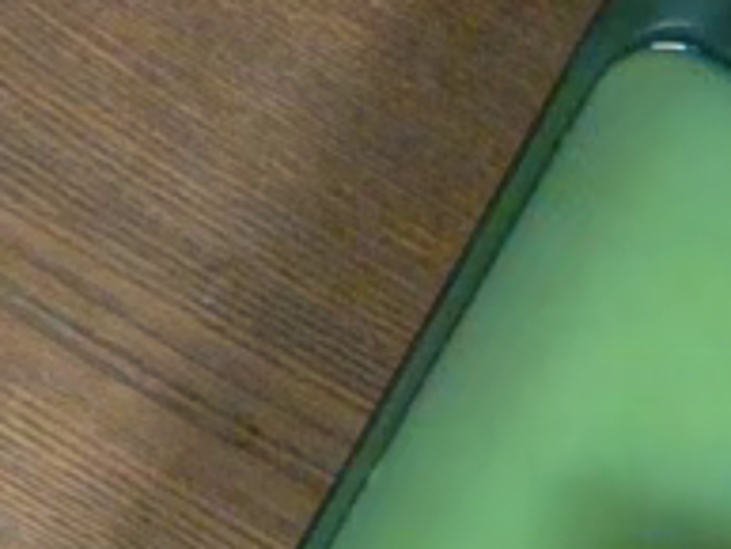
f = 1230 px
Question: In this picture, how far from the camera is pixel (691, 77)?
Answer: 27.0 centimeters

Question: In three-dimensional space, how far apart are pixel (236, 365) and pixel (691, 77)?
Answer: 11.5 centimeters

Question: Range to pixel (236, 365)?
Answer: 26.1 centimeters

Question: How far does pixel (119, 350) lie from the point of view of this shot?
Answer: 26.0 centimeters

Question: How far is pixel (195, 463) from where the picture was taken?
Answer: 25.7 centimeters

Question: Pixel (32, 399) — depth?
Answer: 25.8 centimeters

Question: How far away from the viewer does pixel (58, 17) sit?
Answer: 27.1 centimeters

